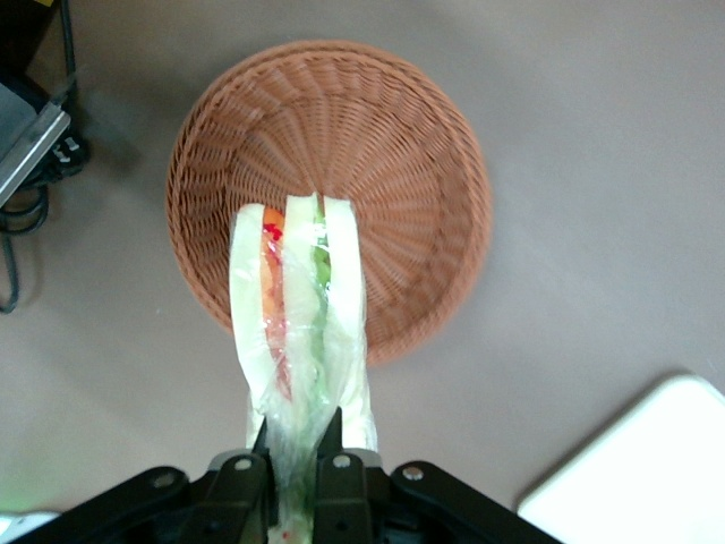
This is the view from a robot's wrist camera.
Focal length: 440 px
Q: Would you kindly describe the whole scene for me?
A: A black gripper is holding a sandwich in clear wrapping over a round wicker basket on a plain grey surface. A dark device with black cables sits at the upper left, and part of a white object with rounded corners shows at the lower right.
Q: Okay, how far behind the sandwich at (297, 317) does the surface at (261, 152) sit?
A: Around 28.2 cm.
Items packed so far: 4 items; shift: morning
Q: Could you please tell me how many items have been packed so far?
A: So far, 4 items have been packed.
Q: Which is further into the scene, the tray at (634, 465) or the surface at (212, 115)?
A: The tray at (634, 465).
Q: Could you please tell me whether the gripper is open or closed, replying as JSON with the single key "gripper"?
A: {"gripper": "closed"}
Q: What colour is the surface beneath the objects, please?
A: Light grey
